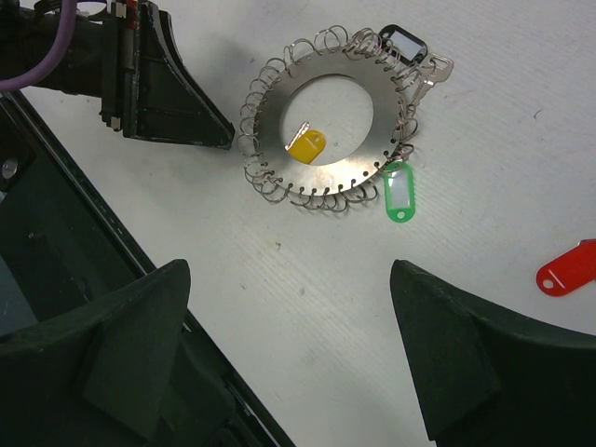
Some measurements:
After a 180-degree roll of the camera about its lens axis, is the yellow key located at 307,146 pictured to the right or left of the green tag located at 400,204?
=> right
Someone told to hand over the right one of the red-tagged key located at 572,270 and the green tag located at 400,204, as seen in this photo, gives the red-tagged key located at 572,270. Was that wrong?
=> no
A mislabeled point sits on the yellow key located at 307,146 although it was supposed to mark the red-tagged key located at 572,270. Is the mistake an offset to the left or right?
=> left
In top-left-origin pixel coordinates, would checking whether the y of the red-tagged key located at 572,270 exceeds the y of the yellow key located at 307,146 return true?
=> yes
